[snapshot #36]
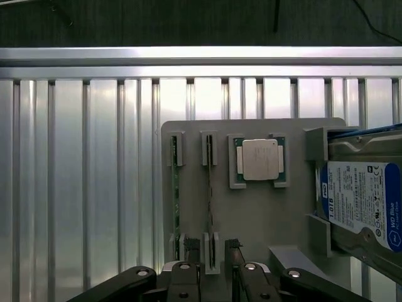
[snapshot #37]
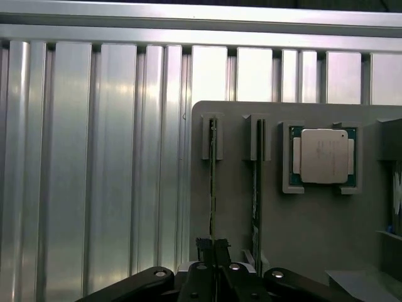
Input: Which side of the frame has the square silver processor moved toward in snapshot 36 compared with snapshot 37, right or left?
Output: Left.
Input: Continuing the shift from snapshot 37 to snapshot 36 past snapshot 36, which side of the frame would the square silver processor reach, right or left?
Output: Left.
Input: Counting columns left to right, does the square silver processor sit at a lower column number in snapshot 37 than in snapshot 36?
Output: No.
